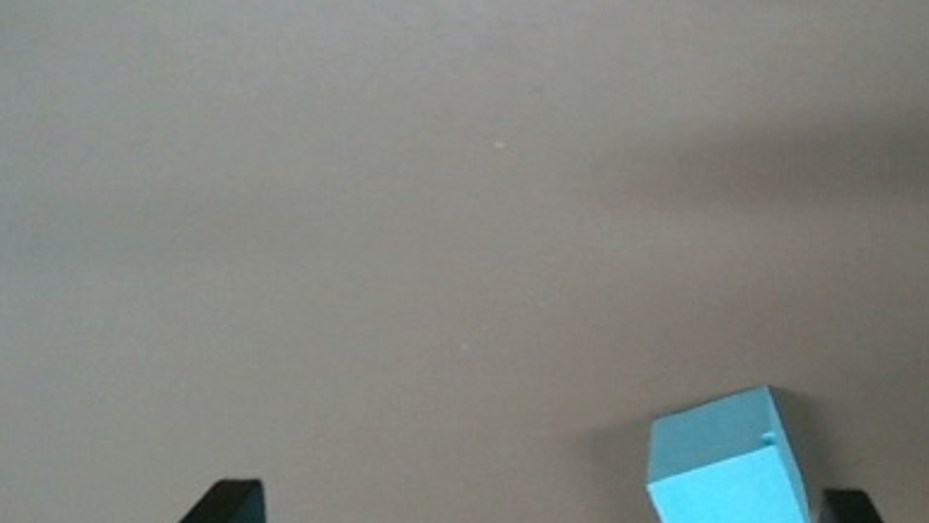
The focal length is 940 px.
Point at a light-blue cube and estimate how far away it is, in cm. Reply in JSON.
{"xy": [726, 487], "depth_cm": 42.1}
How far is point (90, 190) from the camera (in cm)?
47.9
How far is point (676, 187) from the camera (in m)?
0.448
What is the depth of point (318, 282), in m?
0.480
